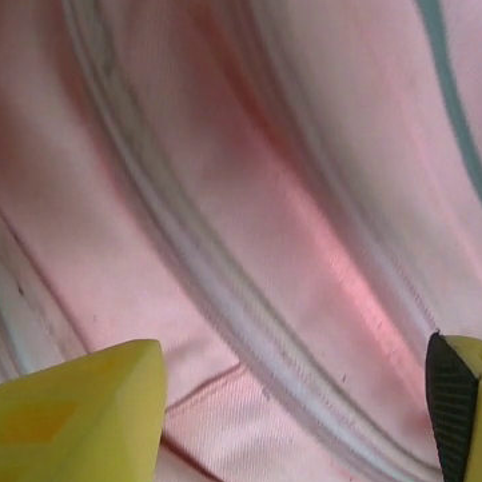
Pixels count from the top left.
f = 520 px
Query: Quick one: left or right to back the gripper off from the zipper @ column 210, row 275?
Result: Right
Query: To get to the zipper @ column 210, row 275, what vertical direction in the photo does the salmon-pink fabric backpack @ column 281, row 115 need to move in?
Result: Down
